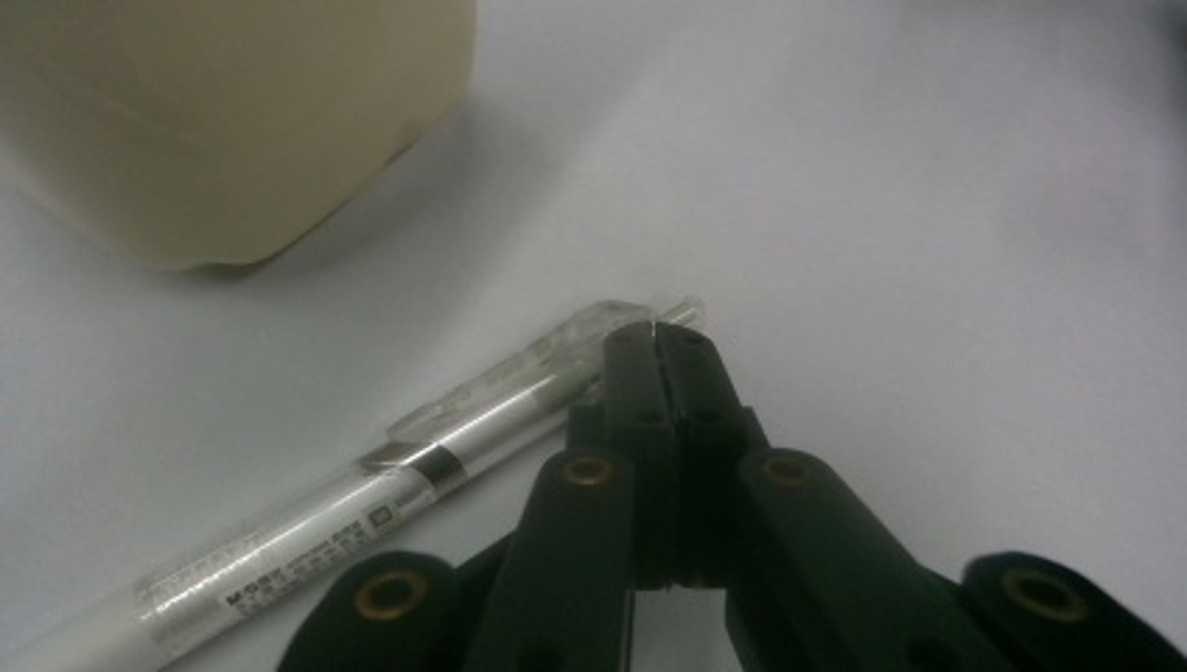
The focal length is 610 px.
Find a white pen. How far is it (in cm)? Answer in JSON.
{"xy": [138, 631], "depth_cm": 7.9}
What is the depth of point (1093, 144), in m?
0.175
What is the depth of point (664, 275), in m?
0.128
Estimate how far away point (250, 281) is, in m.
0.112
